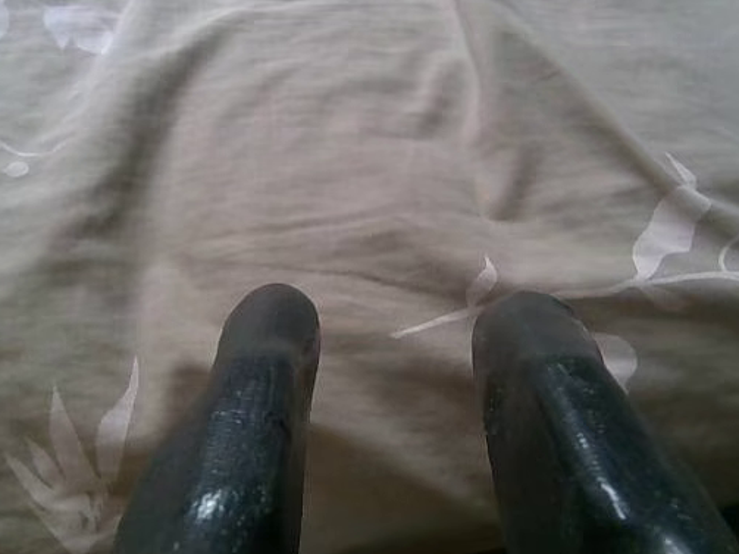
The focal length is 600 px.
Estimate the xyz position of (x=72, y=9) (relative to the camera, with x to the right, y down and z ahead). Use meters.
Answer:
(-0.138, -0.124, 0.272)

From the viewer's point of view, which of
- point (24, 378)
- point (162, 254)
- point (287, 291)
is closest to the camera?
point (287, 291)

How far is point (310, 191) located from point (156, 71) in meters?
0.091

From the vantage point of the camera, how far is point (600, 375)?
0.233 feet

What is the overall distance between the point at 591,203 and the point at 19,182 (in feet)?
0.739

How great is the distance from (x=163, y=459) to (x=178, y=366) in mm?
148

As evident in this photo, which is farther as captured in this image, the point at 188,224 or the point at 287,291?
the point at 188,224

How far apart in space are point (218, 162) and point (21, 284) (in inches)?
3.37

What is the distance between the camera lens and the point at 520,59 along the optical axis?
27.4cm

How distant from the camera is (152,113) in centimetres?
24.5

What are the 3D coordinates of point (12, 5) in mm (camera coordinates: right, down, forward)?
(-165, -126, 270)

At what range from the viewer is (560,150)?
25.1 centimetres

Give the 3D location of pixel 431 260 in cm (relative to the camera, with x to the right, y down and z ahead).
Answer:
(2.3, -0.6, 22.5)

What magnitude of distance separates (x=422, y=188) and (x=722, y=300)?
0.400ft

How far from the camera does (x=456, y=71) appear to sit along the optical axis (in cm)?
26.8

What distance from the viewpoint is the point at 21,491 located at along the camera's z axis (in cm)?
18.7

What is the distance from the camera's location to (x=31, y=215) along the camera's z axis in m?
0.219

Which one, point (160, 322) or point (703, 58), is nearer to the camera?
point (160, 322)

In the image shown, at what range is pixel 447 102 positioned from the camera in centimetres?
26.0

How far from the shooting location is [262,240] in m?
0.223

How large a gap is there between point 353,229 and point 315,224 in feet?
0.049

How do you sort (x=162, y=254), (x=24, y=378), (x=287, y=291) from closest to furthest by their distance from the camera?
(x=287, y=291) < (x=24, y=378) < (x=162, y=254)
